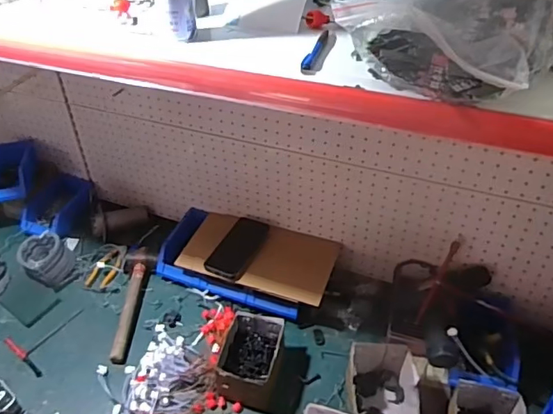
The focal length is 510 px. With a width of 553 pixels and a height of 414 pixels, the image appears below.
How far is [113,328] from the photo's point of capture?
42.33 inches

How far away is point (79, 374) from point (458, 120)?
2.835 ft

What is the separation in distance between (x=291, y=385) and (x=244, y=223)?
38.2 centimetres

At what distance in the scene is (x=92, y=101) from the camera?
1175 millimetres

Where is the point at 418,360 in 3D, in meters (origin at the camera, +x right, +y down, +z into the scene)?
(0.268, 0.292, 1.020)

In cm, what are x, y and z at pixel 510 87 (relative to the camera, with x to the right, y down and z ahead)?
(21.4, -11.3, 48.2)

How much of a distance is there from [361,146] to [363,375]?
421 millimetres

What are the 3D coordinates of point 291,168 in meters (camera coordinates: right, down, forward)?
(0.029, -0.084, 1.071)

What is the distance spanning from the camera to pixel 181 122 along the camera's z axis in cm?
110.2

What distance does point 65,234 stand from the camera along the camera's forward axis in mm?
1276

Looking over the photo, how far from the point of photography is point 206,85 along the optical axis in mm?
665

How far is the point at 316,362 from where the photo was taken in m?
1.04

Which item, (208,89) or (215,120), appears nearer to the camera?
(208,89)

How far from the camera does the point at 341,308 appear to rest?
110.7 cm

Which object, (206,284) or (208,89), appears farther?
(206,284)

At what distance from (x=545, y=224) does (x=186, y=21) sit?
705 mm

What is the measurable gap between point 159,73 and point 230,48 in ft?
0.35

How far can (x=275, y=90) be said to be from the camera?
62.2cm

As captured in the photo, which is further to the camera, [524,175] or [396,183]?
[396,183]

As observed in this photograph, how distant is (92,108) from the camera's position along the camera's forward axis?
119.0 cm

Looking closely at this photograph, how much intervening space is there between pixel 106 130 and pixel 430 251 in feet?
2.61

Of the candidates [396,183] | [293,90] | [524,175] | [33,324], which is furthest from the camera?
[33,324]

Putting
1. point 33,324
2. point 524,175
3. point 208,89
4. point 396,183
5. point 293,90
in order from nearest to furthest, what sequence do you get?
point 293,90 → point 208,89 → point 524,175 → point 396,183 → point 33,324
